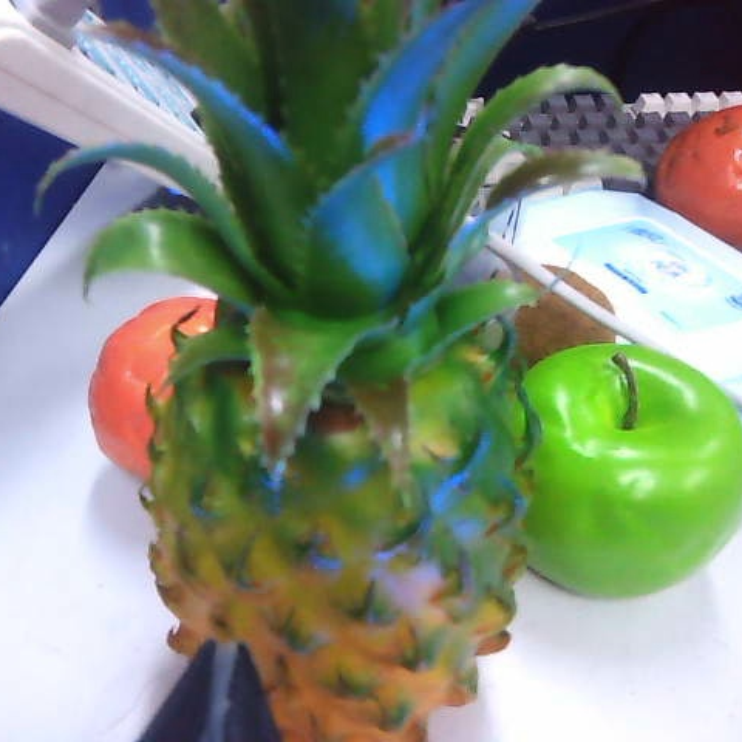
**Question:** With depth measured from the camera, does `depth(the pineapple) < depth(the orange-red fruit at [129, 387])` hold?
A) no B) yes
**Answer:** B

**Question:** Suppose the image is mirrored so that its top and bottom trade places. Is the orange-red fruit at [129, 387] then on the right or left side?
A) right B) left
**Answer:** B

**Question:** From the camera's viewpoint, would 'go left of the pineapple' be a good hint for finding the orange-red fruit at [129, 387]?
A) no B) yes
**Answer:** B

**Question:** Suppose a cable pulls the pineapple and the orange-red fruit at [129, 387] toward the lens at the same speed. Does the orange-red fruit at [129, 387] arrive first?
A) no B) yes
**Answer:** A

